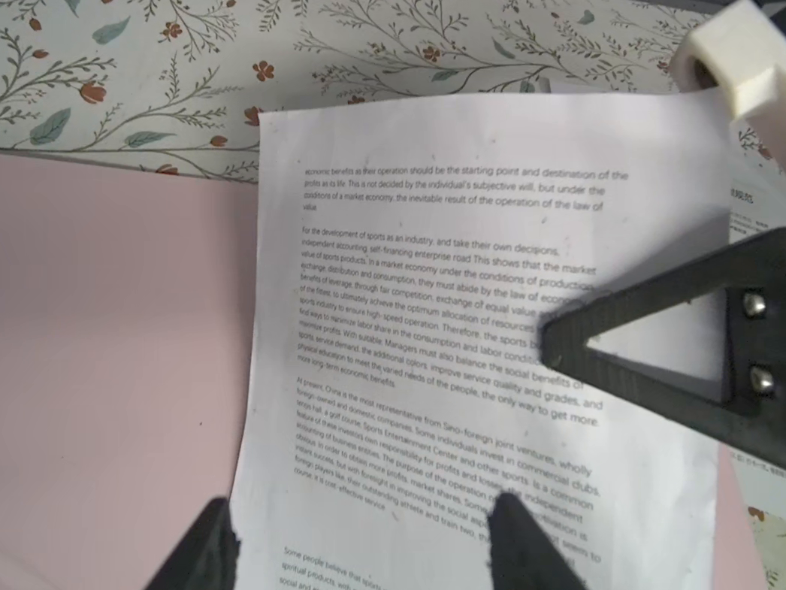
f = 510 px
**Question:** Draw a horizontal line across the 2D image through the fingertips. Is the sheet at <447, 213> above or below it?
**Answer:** above

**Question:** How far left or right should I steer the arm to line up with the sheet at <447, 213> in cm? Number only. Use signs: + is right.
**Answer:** 4

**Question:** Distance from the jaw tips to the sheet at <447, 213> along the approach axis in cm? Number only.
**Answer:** 13

